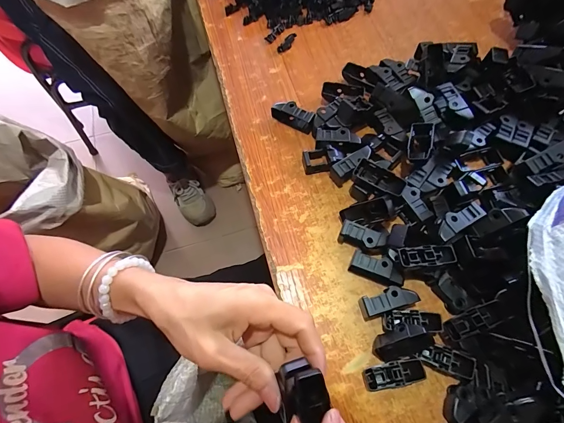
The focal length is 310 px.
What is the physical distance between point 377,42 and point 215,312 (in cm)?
40.1

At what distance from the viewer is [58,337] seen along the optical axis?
278 mm

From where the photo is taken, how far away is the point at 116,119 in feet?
2.12

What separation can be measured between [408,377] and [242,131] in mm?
301

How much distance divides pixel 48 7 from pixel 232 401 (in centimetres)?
58.0

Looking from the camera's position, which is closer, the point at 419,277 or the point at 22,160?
the point at 419,277

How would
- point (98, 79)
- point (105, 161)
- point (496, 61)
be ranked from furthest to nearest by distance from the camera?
point (105, 161) → point (98, 79) → point (496, 61)

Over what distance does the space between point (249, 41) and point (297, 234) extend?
0.28m

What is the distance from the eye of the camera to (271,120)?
1.241 feet

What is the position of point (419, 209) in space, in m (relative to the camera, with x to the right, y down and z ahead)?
(0.135, -0.002, 0.308)

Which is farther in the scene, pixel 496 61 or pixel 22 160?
pixel 22 160

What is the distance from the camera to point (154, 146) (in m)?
0.75

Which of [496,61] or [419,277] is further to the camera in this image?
[496,61]

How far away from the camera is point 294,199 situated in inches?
13.35

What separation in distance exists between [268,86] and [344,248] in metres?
0.23

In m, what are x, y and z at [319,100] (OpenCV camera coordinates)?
(0.046, -0.137, 0.386)

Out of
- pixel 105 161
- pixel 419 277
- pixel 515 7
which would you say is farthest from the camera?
pixel 105 161

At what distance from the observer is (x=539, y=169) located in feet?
0.98

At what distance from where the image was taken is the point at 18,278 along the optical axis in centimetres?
25.8

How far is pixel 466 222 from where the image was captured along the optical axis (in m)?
0.28

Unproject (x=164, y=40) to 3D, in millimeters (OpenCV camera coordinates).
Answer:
(-199, -290, 530)

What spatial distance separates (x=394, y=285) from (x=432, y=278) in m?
0.04

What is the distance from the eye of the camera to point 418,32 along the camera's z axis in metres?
0.42
